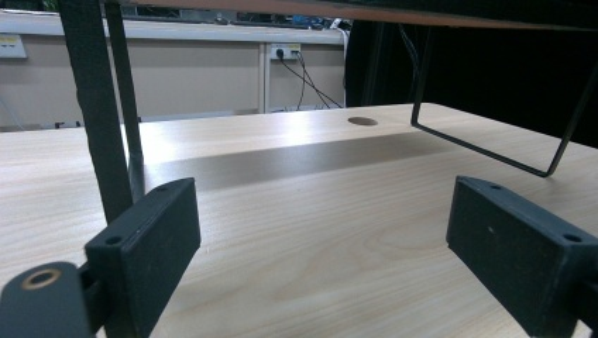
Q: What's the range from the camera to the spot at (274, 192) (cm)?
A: 30.5
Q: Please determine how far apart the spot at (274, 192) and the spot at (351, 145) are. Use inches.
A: 7.5
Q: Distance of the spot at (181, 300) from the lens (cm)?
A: 17.5
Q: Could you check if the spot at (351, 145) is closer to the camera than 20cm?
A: No
